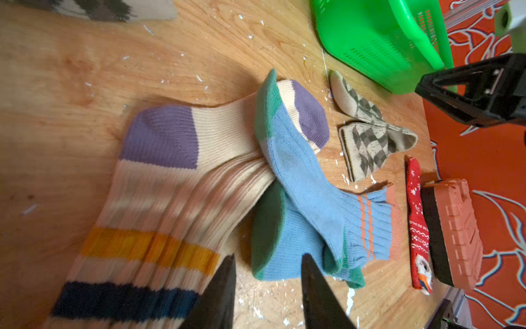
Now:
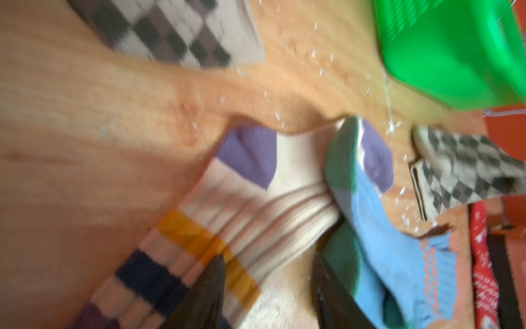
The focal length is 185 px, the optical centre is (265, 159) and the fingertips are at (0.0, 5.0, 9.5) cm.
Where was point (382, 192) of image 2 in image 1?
[319, 148]
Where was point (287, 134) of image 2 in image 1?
[211, 107]
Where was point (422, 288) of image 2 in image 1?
[357, 234]
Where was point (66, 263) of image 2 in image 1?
out of view
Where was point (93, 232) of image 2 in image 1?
out of view
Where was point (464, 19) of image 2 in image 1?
out of view
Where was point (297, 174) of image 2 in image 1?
[229, 145]
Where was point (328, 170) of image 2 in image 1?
[255, 128]
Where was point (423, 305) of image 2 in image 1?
[357, 247]
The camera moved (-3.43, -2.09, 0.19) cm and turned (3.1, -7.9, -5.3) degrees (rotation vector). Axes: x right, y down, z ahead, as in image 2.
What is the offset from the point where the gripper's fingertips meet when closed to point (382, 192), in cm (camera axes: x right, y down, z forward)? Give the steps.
In image 1: (319, 148)
Lens distortion: small
Without the rotation = (319, 148) rotated by (-3.1, 7.9, 5.3) degrees = (348, 164)
Shift in x = 348 - 382 = -34 px
Pixels from centre = 348 - 265 = 83 px
Depth = (focal length * move right - pixels from centre * move ahead) / shift = (185 * (-3.43) - 83 * 0.19) / (-34) = (-634.55 - 15.77) / (-34) = -650.32 / (-34) = 19.1 cm
Right of the camera ≈ 12.1 cm
Down from the camera ≈ 3.2 cm
From the fingertips = (right, down, depth) - fingertips = (12.1, 3.2, 19.1) - (0.0, 5.0, 9.5) = (12.1, -1.8, 9.6) cm
Is that point where the fingertips would close? no
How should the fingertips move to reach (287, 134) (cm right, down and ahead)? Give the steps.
In image 1: (211, 107)
Lens distortion: small
Without the rotation = (211, 107) rotated by (-3.1, 7.9, 5.3) degrees = (243, 116)
Shift in x = 243 - 287 = -44 px
Pixels from centre = 243 - 265 = -22 px
Depth = (focal length * move right - pixels from centre * move ahead) / shift = (185 * (-3.43) - (-22) * 0.19) / (-44) = (-634.55 - (-4.18)) / (-44) = -630.37 / (-44) = 14.3 cm
Right of the camera = (x - centre x) * depth / focal length = (287 - 265) * 14.3 / 185 = 1.7 cm
Down from the camera = (y - centre y) * depth / focal length = (134 - 159) * 14.3 / 185 = -1.9 cm
From the fingertips = (right, down, depth) - fingertips = (1.7, -1.9, 14.3) - (0.0, 5.0, 9.5) = (1.7, -6.9, 4.8) cm
Is that point where the fingertips would close? no
